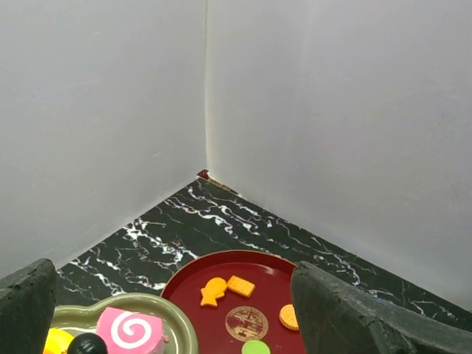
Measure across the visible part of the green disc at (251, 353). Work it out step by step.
True span ≈ 4.5 cm
Edge pixels: (241, 353), (270, 353)
Apparent span = 270 − 241 = 29 px
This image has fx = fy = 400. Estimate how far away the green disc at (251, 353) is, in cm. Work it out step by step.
Depth = focal length × true span ÷ apparent span = 400 × 4.5 ÷ 29 = 62.1 cm
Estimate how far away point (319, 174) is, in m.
0.787
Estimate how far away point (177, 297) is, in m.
0.702
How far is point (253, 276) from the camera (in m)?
0.739
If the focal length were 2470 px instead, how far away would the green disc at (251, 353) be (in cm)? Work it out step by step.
Depth = focal length × true span ÷ apparent span = 2470 × 4.5 ÷ 29 = 383.3 cm
